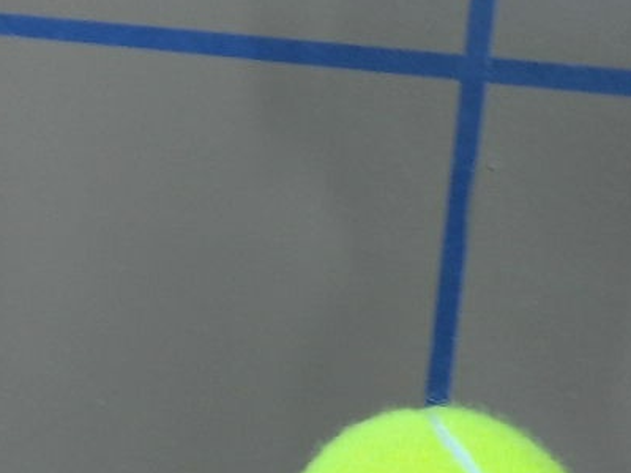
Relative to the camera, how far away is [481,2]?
0.287 metres

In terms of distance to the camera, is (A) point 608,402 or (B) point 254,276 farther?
(B) point 254,276

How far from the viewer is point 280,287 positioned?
12.86 inches

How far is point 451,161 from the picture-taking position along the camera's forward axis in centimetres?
29.7

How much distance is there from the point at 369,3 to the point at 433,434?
213 millimetres

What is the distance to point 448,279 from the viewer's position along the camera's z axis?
0.303 m

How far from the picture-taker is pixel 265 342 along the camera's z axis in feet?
1.087

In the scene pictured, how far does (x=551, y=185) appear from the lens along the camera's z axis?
28.6 cm

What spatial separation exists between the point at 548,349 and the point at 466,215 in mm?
64

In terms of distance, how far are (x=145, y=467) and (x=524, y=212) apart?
212 mm

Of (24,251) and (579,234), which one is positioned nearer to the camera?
(579,234)

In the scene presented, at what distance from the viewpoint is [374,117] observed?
30.5 centimetres

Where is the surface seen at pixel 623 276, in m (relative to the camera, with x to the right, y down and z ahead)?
(0.122, 0.016, 0.282)

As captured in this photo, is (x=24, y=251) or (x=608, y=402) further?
(x=24, y=251)

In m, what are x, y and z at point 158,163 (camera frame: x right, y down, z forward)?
(-0.071, -0.034, 0.338)

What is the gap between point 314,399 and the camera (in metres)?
0.327

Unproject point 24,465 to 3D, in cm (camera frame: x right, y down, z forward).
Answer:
(-14.1, 11.1, 37.6)

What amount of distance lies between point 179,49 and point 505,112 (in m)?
0.148

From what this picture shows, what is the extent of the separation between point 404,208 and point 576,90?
3.34 inches

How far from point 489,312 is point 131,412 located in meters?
0.174

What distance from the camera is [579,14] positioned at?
276 mm

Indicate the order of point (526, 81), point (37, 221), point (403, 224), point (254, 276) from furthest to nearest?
point (37, 221) → point (254, 276) → point (403, 224) → point (526, 81)

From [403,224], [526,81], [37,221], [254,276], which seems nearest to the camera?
[526,81]
